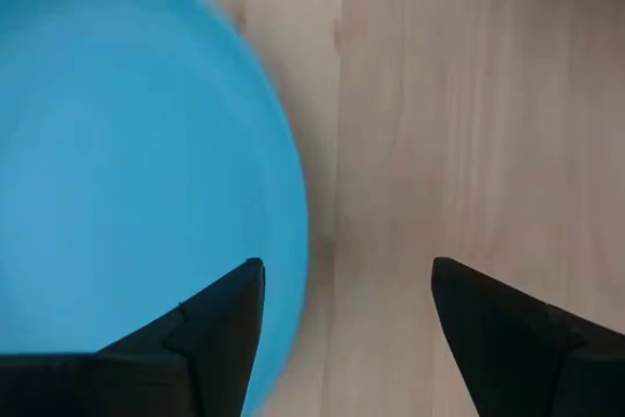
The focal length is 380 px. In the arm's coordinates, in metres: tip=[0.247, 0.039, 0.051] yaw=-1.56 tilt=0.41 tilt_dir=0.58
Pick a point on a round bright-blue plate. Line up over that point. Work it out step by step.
Round bright-blue plate: at (125, 185)
Going straight down, the gripper lands at: (372, 252)
Error right in the image: about -0.128 m
Error up in the image: about 0.032 m
Image right, in the arm's axes = (cos(yaw), sin(yaw)) = (cos(-1.56), sin(-1.56)) = (0.011, -1.000)
Image up, in the arm's axes = (-sin(yaw), cos(yaw)) = (1.000, 0.011)
Move = error right * image right + error up * image up = -0.128 * (0.011, -1.000) + 0.032 * (1.000, 0.011) = (0.031, 0.128) m
New position = tip + move = (0.247, 0.039) + (0.031, 0.128) = (0.278, 0.167) m
Distance to move = sqrt(0.031^2 + 0.128^2) = 0.132 m
Lined up already (within 0.02 m)? 0.132 >= 0.02, so no
